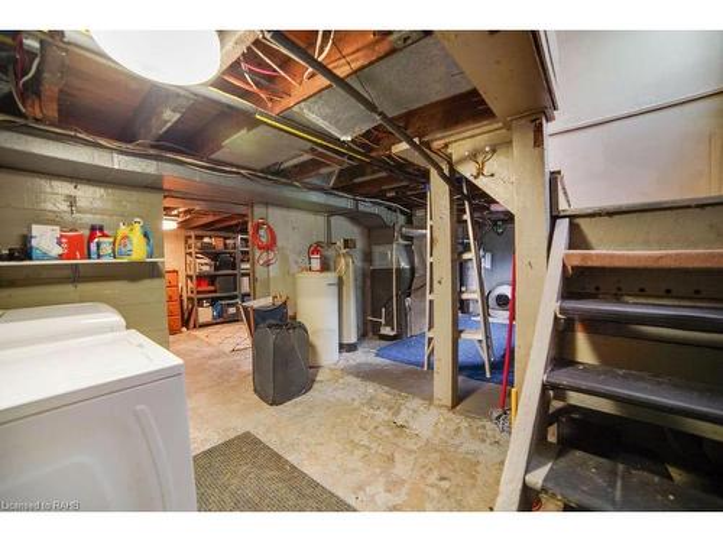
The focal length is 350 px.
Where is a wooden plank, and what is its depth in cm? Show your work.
Pixel: (535, 380)
Edge pixels: (509, 510), (564, 218)
Span in pixels = √((564 − 509)² + (510 − 218)²) = 297 px
Actual span ≈ 106.2 cm
Depth = focal length × actual span ÷ span in pixels = 350 × 106.2 ÷ 297 = 125.2 cm
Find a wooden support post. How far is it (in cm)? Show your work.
Pixel: (529, 227)
Edge pixels: (518, 386), (535, 114)
Span in pixels = √((535 − 518)² + (386 − 114)²) = 273 px
Actual span ≈ 148.2 cm
Depth = focal length × actual span ÷ span in pixels = 350 × 148.2 ÷ 273 = 190.0 cm
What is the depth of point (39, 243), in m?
2.389
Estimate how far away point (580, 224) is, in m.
1.718
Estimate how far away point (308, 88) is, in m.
1.932
